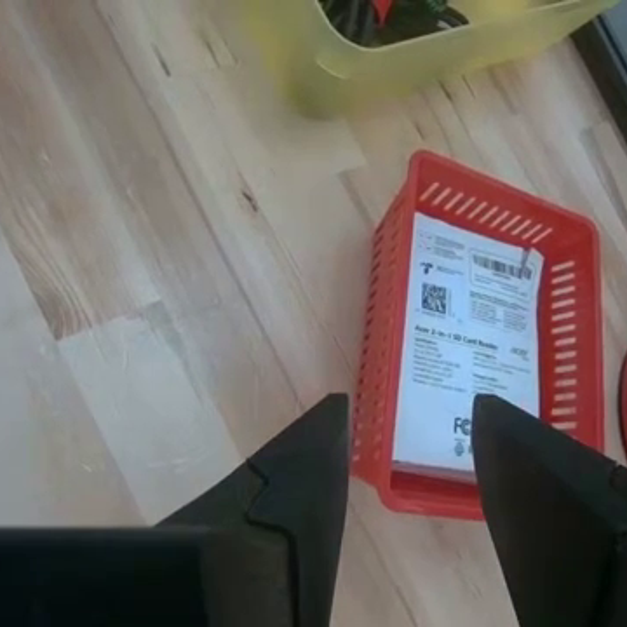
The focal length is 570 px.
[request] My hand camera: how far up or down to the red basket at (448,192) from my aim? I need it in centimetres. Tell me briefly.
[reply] 1.6 centimetres up in the tool frame.
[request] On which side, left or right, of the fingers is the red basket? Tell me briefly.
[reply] Right, no doubt.
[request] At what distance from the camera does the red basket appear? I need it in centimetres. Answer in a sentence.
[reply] The red basket sits about 26.9 centimetres away.
